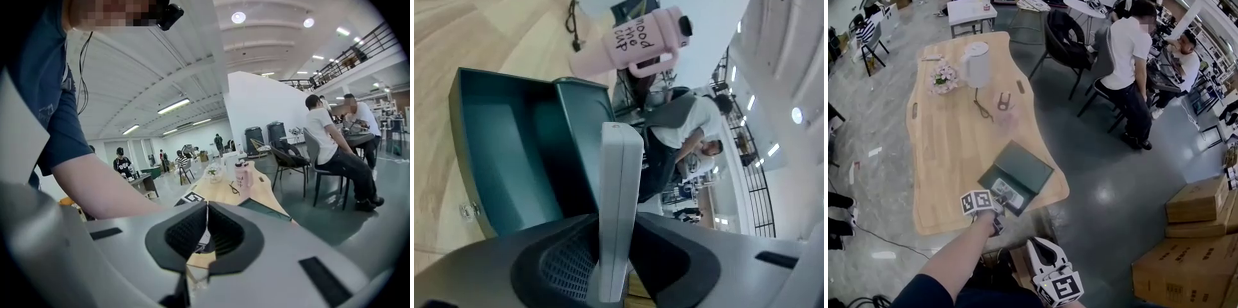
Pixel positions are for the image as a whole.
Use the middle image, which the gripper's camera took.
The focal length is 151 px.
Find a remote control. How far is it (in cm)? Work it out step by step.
Position in the image: (621, 181)
Endpoints: (598, 211), (635, 213)
Size in the image = sqrt((635 - 598)^2 + (213 - 211)^2) = 37 px
True size ≈ 2.0 cm
Distance from the camera = focal length * true size / size in the image = 151 * 2.0 / 37 = 8.2 cm
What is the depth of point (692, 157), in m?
1.536
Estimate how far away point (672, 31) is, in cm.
23.7
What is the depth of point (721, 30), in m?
2.763
